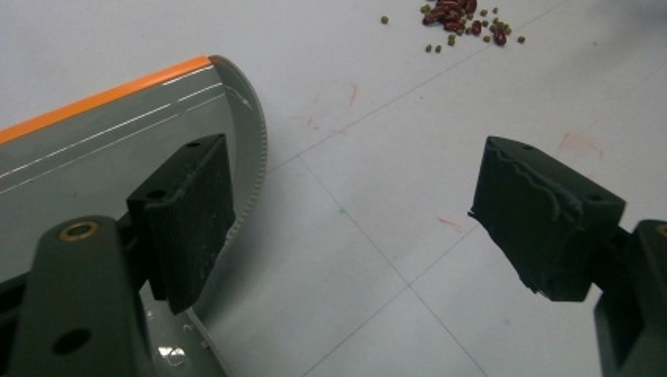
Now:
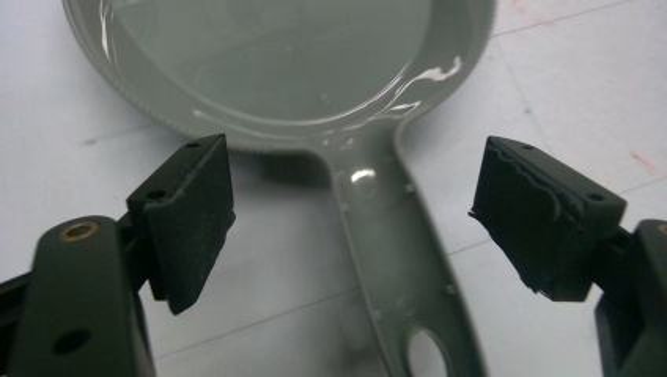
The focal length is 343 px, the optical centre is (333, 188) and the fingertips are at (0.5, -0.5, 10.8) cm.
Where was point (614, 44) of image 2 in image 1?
[397, 133]
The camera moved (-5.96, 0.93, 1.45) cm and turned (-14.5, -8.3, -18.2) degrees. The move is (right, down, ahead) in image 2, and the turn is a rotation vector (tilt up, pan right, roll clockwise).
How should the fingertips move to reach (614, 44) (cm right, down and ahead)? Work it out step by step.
Match in image 1: (397, 133)
Lens distortion: small
With the camera's turn undone = (397, 133) rotated by (14.5, 8.3, 18.2) degrees = (487, 70)
Shift in x = 487 - 614 = -127 px
Pixels from centre = 487 - 333 = 154 px
Depth = (focal length * move right - pixels from centre * move ahead) / shift = (343 * (-5.96) - 154 * 1.45) / (-127) = (-2044.28 - 223.3) / (-127) = -2267.58 / (-127) = 17.9 cm
Right of the camera ≈ 14.8 cm
Down from the camera ≈ -7.6 cm
From the fingertips = (right, down, depth) - fingertips = (14.8, -7.6, 17.9) - (0.5, -0.5, 10.8) = (14.3, -7.1, 7.1) cm
Between the fingers? no
